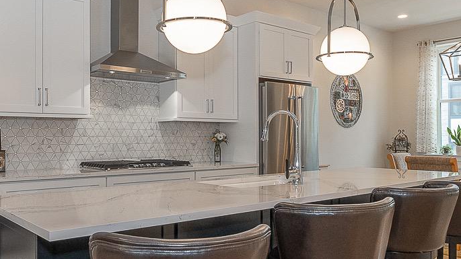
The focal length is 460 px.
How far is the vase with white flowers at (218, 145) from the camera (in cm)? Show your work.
Endpoints: (224, 132), (215, 164)
Real size ~ 37.0 cm
Size in the image = sqrt((224 - 215)**2 + (164 - 132)**2) = 33 px
Depth = focal length * real size / size in the image = 460 * 37.0 / 33 = 515.8 cm
